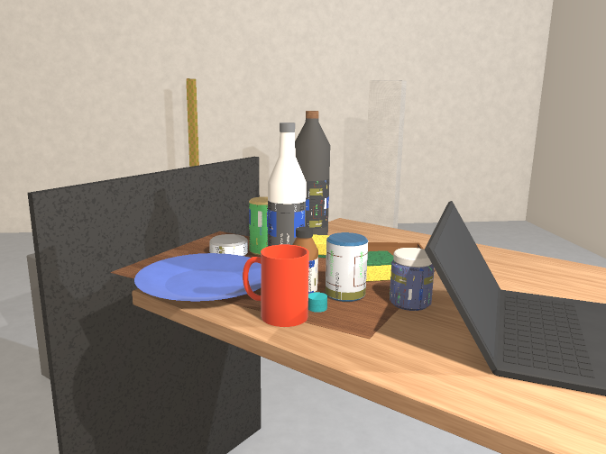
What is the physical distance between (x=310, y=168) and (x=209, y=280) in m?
0.369

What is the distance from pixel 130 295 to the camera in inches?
55.00

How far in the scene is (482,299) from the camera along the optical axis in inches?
33.38

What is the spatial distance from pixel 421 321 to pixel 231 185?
0.879 meters

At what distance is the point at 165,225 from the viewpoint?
1452 millimetres

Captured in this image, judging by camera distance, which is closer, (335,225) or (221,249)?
(221,249)

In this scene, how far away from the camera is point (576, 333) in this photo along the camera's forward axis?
2.765 ft

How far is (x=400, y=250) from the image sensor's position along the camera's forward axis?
0.959 metres

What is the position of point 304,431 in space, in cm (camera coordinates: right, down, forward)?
(0.4, 73.4, 195.7)

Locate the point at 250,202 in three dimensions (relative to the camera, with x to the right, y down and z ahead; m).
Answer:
(-0.117, -0.055, 1.203)

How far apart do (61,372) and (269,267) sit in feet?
2.357

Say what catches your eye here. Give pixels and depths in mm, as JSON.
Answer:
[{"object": "jar", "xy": [411, 279], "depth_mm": 924}, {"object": "laptop", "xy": [544, 328], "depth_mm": 858}, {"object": "plate", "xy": [197, 277], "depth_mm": 1069}, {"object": "mug", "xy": [281, 285], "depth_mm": 856}]

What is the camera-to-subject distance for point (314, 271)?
0.969m

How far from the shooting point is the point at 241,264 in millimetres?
1125

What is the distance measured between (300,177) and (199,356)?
822 millimetres

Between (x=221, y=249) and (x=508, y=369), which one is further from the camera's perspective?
(x=221, y=249)

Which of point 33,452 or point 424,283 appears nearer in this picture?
point 424,283

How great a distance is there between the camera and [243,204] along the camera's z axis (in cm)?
169.1
